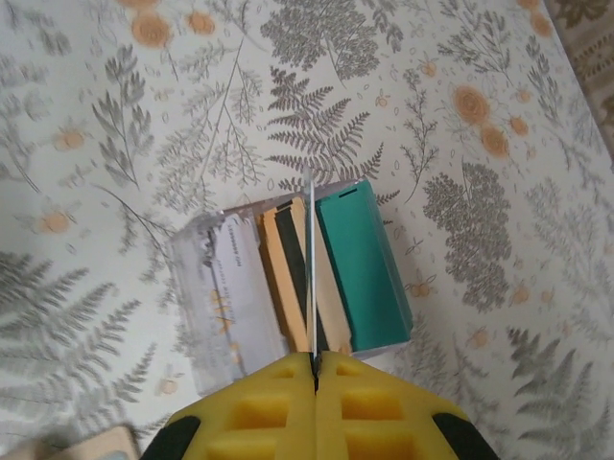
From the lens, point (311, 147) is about 297 mm away.
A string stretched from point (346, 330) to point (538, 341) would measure 205 mm.
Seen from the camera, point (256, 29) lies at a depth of 309 mm.
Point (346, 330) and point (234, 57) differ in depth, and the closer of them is point (346, 330).
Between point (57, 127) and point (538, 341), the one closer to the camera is point (57, 127).
